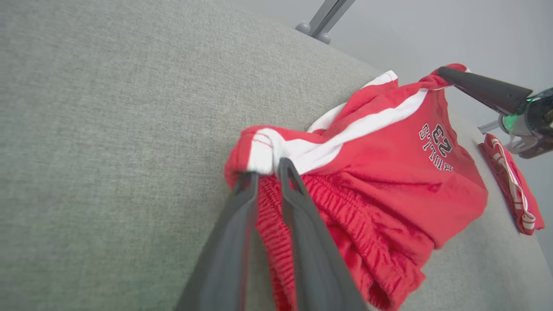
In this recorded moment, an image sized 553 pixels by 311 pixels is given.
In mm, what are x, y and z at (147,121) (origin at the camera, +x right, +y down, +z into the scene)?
(-75, -17, 123)

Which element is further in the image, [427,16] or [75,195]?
[427,16]

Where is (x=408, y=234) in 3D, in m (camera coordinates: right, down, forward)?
(0.097, 0.061, 0.152)

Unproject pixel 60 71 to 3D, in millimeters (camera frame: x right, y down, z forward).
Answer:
(-120, -44, 111)

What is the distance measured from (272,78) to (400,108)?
0.143 m

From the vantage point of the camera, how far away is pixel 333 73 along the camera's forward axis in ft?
0.816

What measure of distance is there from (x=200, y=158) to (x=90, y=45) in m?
0.100

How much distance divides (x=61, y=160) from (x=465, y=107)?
3.722 ft

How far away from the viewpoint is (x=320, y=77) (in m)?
0.230

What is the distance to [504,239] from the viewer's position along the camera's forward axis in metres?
0.294

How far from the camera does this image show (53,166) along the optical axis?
9.4 centimetres

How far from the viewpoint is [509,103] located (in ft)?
0.614

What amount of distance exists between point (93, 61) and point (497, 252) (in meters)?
0.474

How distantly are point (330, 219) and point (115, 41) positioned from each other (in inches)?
7.22

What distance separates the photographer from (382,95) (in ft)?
0.737

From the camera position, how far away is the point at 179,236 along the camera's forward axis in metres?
0.106

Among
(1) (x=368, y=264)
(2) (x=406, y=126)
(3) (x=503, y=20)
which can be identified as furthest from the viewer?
(3) (x=503, y=20)

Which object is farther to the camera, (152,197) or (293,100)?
(293,100)

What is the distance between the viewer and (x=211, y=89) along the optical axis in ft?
0.502

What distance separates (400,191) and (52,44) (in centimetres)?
25.9

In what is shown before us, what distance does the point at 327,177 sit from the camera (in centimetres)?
14.8

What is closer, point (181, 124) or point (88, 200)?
point (88, 200)

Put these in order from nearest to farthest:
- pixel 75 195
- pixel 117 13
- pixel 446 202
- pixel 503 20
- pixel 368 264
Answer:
pixel 75 195, pixel 368 264, pixel 117 13, pixel 446 202, pixel 503 20
